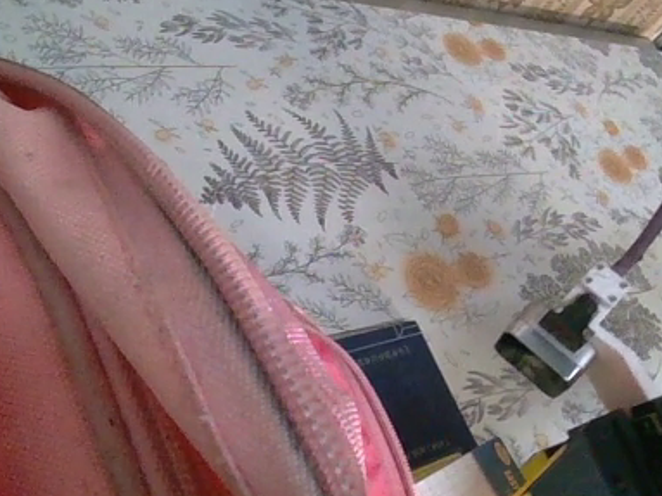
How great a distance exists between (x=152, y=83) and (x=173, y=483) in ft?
1.305

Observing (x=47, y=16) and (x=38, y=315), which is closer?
(x=38, y=315)

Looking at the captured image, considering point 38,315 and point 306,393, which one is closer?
point 306,393

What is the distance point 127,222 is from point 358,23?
0.529 meters

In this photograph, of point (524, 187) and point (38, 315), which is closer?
point (38, 315)

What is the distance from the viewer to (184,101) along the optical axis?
45.4 cm

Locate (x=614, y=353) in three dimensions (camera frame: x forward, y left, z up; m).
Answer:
(0.311, -0.133, -0.049)

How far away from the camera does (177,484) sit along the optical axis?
0.092 meters

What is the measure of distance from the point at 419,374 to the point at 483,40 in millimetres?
379

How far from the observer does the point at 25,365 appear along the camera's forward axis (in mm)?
100

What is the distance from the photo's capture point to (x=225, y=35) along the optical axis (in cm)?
50.5

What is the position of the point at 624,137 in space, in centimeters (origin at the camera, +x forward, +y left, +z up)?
(67.4, -29.3, 11.0)

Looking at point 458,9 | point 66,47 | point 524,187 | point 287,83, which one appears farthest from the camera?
point 458,9

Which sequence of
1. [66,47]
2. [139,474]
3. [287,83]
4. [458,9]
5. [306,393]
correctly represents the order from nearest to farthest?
[306,393] < [139,474] < [66,47] < [287,83] < [458,9]

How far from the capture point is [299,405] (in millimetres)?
72

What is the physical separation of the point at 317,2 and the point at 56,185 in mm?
515

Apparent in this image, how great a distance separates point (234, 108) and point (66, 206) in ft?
1.277

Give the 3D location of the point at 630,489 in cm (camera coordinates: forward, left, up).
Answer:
(27.2, -12.5, -10.1)

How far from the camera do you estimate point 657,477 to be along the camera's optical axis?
27.1 cm

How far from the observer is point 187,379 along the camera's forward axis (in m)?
0.075

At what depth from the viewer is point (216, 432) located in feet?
0.238

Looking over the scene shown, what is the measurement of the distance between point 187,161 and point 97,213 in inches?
13.64

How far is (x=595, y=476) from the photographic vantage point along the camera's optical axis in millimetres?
271
